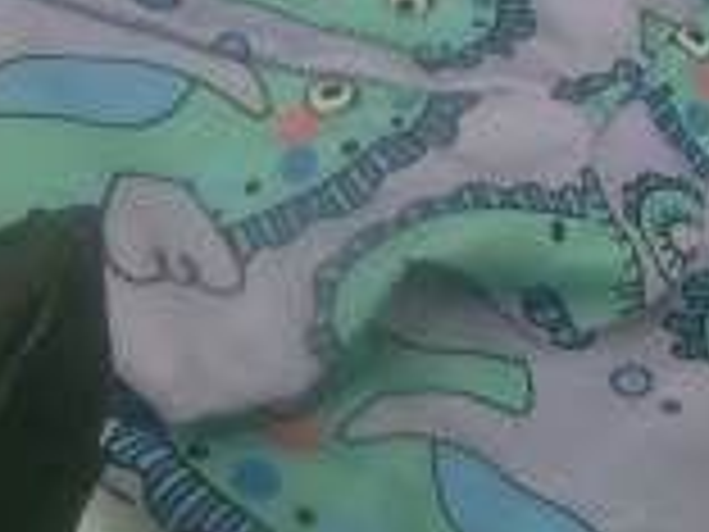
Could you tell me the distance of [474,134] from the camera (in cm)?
15.5

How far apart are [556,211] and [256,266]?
0.145 feet

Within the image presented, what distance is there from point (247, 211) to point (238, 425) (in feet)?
0.110

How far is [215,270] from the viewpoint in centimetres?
14.1

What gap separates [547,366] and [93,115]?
8.0cm

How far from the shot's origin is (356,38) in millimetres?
176

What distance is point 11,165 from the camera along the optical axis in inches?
5.39

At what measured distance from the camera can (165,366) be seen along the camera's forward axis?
0.422 feet

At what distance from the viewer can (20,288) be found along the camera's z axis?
0.261 ft

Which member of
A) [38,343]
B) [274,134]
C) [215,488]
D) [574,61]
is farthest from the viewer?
[574,61]

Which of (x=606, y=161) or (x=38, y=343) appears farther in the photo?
(x=606, y=161)

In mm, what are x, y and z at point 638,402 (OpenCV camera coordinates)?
(43, 21, 153)

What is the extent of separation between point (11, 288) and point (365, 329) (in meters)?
0.063

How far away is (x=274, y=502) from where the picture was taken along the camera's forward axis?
0.409 feet

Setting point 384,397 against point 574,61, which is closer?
point 384,397

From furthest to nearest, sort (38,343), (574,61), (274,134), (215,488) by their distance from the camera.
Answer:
(574,61) > (274,134) > (215,488) > (38,343)

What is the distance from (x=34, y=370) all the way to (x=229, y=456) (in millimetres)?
56

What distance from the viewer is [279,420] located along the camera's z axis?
135mm

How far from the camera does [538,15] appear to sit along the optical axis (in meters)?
0.184

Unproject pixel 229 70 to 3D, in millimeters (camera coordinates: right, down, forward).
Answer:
(-21, -33, 163)

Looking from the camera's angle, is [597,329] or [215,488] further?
[597,329]

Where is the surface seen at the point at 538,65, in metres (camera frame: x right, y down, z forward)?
(0.033, -0.037, 0.179)

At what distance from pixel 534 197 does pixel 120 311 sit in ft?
0.199
